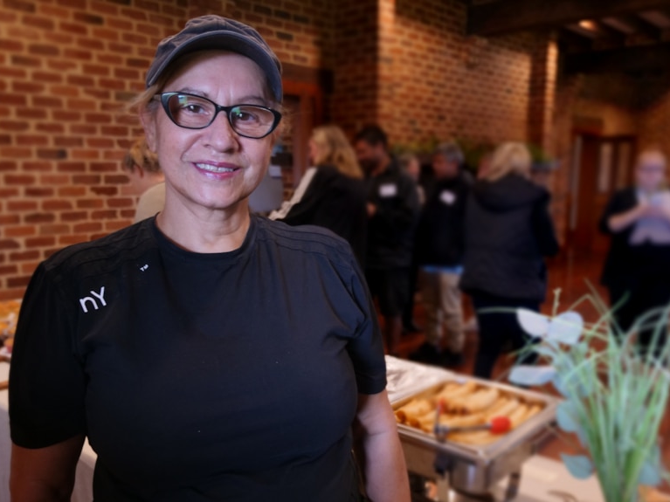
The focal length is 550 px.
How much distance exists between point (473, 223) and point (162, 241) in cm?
191

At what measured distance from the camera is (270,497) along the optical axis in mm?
757

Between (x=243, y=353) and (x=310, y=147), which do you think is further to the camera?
(x=310, y=147)

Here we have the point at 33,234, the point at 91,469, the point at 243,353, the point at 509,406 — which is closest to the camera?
the point at 243,353

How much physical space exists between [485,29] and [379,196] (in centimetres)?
184

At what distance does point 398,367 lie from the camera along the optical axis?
125 cm

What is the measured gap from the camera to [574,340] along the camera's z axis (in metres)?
0.66

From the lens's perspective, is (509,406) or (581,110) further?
(509,406)

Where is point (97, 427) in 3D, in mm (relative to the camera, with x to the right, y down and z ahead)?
(-316, 235, 726)

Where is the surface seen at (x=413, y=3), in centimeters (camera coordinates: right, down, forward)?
(20, -62, 138)

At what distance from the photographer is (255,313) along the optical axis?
0.78 m

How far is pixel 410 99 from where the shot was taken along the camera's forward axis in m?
2.37

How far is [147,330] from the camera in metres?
0.74

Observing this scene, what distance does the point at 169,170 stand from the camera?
30.3 inches

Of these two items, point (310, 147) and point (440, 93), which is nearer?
point (310, 147)

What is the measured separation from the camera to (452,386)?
1.42 m

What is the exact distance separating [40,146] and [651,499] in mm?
1608

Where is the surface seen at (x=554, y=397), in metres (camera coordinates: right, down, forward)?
(0.31, 0.20, 0.77)

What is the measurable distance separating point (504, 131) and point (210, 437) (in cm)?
158

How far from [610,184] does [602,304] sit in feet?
0.50

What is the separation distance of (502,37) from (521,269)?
114 centimetres

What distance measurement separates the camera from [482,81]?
1.59 metres

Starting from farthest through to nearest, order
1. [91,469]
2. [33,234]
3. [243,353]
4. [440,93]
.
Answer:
1. [440,93]
2. [33,234]
3. [91,469]
4. [243,353]
